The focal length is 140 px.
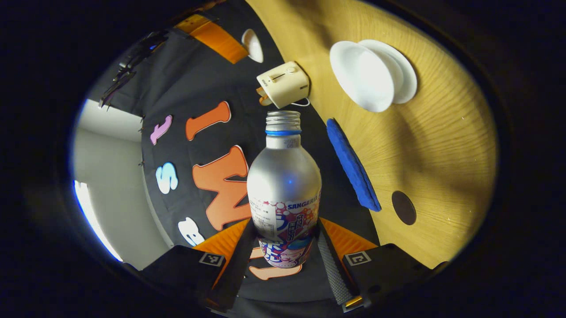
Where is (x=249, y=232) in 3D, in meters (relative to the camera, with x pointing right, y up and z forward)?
(-0.031, -0.076, 0.116)

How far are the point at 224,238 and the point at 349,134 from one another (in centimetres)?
37.1

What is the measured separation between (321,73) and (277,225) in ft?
1.255

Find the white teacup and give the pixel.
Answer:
(362, 75)

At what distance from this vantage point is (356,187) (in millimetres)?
401

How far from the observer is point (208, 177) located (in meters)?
0.579

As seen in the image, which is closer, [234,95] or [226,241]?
[226,241]

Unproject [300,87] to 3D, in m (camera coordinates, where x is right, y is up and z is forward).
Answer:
(0.058, 0.287, 0.419)

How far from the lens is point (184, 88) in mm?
500

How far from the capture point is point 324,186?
52.0 cm

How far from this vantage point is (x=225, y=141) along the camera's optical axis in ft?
1.966

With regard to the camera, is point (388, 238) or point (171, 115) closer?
point (388, 238)

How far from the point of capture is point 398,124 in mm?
136

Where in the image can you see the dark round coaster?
(403, 208)

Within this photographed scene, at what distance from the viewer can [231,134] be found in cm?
59.6

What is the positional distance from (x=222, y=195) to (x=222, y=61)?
706mm

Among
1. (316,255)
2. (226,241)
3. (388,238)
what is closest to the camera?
(226,241)

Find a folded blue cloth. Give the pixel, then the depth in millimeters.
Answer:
(352, 165), 363 millimeters

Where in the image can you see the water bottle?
(284, 186)

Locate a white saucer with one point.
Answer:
(407, 75)

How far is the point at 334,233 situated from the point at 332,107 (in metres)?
0.376

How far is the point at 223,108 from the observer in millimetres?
560
